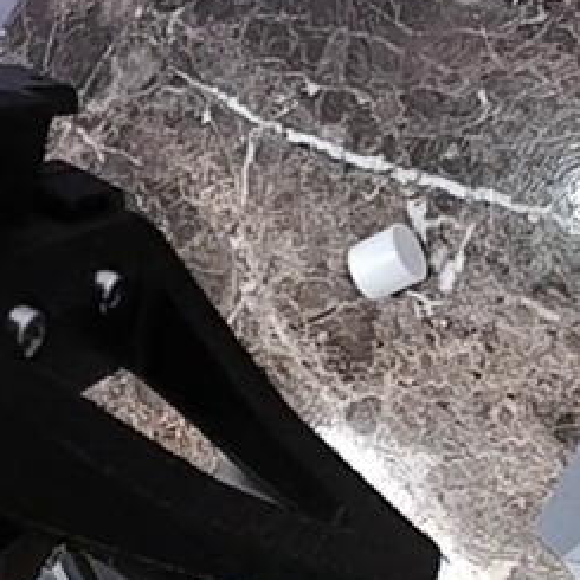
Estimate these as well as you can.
[INFO] width (the small white cap at 389,261): 29 mm
[INFO] the small white cap at 389,261 depth estimate: 303 mm
